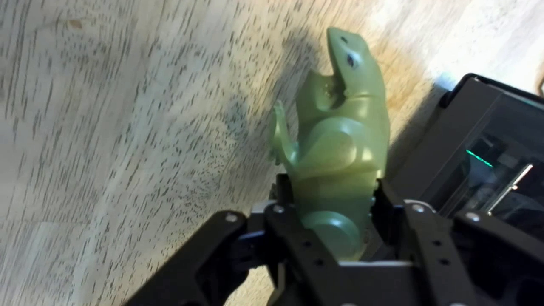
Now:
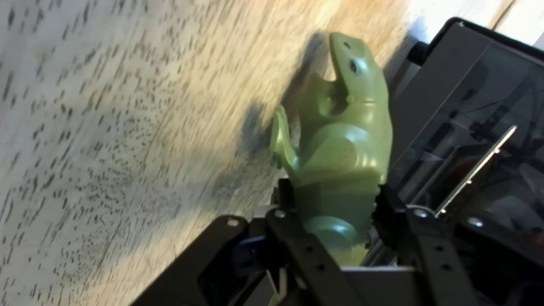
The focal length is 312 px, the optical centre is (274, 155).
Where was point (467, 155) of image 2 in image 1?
[488, 190]
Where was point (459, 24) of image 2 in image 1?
[473, 78]
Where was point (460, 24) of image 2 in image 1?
[475, 78]
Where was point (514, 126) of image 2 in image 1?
[529, 164]
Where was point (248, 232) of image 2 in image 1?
on the gripper
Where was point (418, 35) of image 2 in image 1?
[446, 86]
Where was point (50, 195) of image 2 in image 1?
[165, 200]
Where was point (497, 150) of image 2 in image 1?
[516, 186]
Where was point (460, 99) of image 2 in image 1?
[477, 140]
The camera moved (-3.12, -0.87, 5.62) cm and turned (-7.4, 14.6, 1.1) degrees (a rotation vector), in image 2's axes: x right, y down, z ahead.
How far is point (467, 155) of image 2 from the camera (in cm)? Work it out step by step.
In image 1: (488, 190)
Lens distortion: small
With the camera's turn undone = (488, 190) rotated by (7.4, -14.6, -1.1) degrees = (386, 145)
Disparity in x = 386 - 467 = -81 px
Pixels from centre = 386 - 274 = 112 px
Depth = (focal length * move right - pixels from centre * move ahead) / disparity = (312 * (-3.12) - 112 * 5.62) / (-81) = (-973.44 - 629.44) / (-81) = -1602.88 / (-81) = 19.8 cm
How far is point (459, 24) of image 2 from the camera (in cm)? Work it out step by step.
In image 1: (473, 78)
Lens distortion: small
With the camera's turn undone = (473, 78) rotated by (7.4, -14.6, -1.1) degrees = (378, 42)
Disparity in x = 378 - 459 = -81 px
Pixels from centre = 378 - 274 = 104 px
Depth = (focal length * move right - pixels from centre * move ahead) / disparity = (312 * (-3.12) - 104 * 5.62) / (-81) = (-973.44 - 584.48) / (-81) = -1557.92 / (-81) = 19.2 cm
